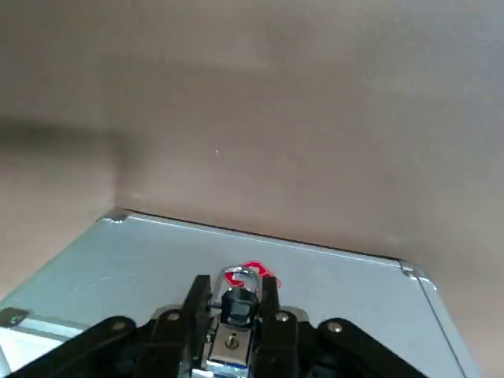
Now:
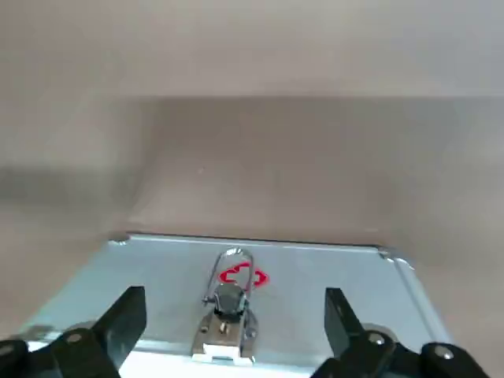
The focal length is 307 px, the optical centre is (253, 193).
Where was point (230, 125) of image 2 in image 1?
[267, 93]
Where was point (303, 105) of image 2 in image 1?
[361, 82]
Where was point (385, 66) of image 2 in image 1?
[474, 49]
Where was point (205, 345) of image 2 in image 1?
[208, 361]
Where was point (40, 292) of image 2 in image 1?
[11, 252]
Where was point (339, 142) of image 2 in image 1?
[394, 135]
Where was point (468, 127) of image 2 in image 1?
out of view
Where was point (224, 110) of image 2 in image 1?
[264, 73]
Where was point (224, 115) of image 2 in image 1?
[262, 79]
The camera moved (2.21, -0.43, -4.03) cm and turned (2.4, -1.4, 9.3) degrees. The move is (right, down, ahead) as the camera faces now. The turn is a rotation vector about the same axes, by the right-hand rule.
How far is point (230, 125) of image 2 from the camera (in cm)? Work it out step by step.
Same point in image 1: (267, 93)
Lens distortion: small
With the camera's turn undone = (267, 93) rotated by (-2.4, 1.4, -9.3) degrees = (259, 105)
Disparity in x = 259 − 230 = 29 px
Pixels from centre = 259 − 253 = 6 px
Depth = (focal length × move right − pixels from centre × move ahead) / disparity = (307 × 2.21 − 6 × (-4.03)) / 29 = (678.47 − (-24.18)) / 29 = 702.65 / 29 = 24.2 cm
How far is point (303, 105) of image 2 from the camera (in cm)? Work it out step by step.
Same point in image 1: (361, 82)
Lens distortion: small
With the camera's turn undone = (361, 82) rotated by (-2.4, 1.4, -9.3) degrees = (349, 79)
Disparity in x = 349 − 303 = 46 px
Pixels from centre = 349 − 253 = 96 px
Depth = (focal length × move right − pixels from centre × move ahead) / disparity = (307 × 2.21 − 96 × (-4.03)) / 46 = (678.47 − (-386.88)) / 46 = 1065.35 / 46 = 23.2 cm
